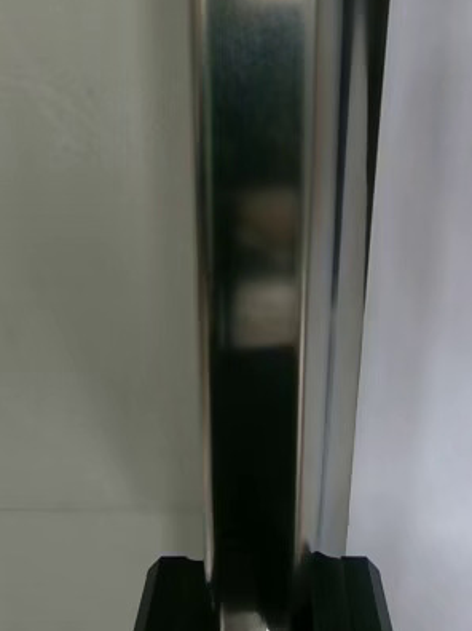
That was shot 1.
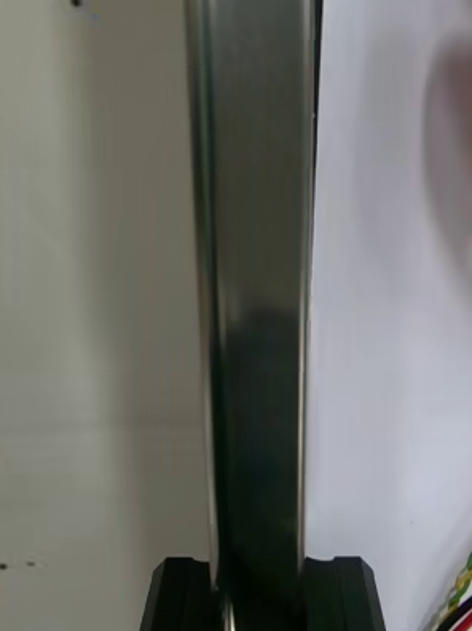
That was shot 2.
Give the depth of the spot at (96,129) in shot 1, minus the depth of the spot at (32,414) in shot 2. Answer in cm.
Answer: -4.2 centimetres
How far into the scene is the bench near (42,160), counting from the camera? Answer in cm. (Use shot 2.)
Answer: 11.3 centimetres
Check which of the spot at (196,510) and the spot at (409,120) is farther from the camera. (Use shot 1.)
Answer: the spot at (196,510)
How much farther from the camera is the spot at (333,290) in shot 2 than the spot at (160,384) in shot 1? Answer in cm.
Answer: 2.3 centimetres
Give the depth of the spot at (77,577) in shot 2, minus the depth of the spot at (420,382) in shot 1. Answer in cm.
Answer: 5.2 centimetres
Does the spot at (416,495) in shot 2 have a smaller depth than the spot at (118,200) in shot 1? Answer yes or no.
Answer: no
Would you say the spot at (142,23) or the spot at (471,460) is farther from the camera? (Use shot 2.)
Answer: the spot at (471,460)
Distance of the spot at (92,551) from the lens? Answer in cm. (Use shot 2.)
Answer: 15.2 centimetres
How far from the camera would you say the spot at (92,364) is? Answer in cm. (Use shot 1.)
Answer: 10.8 centimetres
